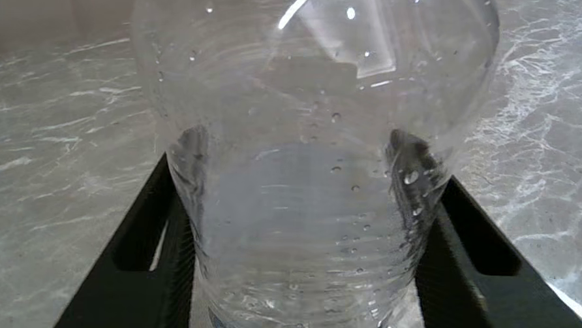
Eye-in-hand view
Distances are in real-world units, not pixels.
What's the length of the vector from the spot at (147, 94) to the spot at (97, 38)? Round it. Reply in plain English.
12 centimeters or so.
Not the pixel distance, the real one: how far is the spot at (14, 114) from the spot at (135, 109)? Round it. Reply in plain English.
~10 centimeters
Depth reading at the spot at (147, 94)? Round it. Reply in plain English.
37 centimeters from the camera.
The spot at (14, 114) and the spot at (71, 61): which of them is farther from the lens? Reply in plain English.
That would be the spot at (71, 61).
